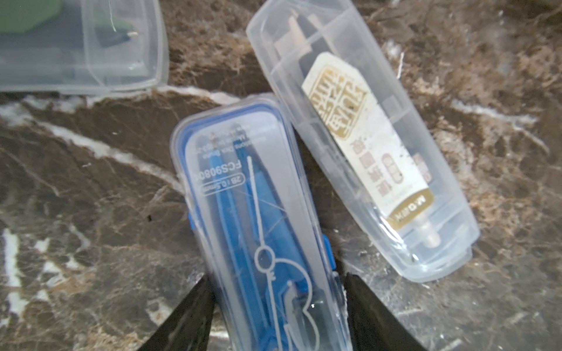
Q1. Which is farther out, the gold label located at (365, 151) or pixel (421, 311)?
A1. Pixel (421, 311) sits farther back.

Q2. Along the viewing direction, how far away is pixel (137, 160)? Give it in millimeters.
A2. Pixel (137, 160) sits about 92 millimeters away.

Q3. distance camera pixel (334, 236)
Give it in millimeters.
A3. Maybe 99 millimeters.

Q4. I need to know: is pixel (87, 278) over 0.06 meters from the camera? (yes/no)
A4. Yes

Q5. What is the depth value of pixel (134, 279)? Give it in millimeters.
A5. Roughly 95 millimeters from the viewpoint.

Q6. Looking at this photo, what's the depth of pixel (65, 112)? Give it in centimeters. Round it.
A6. Roughly 9 centimeters.

